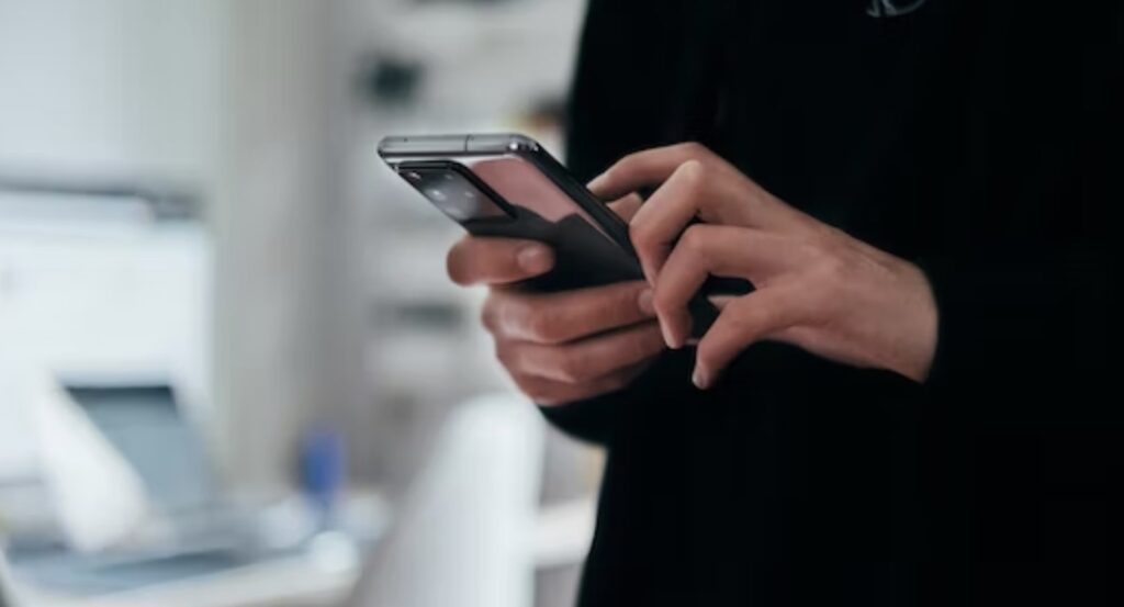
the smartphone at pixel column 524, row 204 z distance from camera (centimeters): 87.1
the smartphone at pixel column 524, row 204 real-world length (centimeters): 14.5
